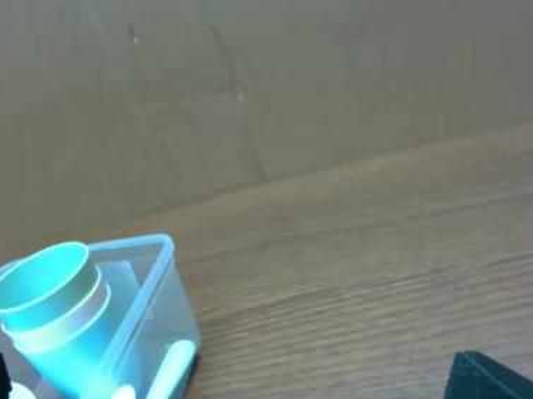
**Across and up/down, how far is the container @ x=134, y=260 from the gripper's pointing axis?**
7.2 centimeters to the left, 12.3 centimeters down.

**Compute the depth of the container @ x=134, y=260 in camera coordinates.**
37.6 centimeters.

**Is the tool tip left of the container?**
No.

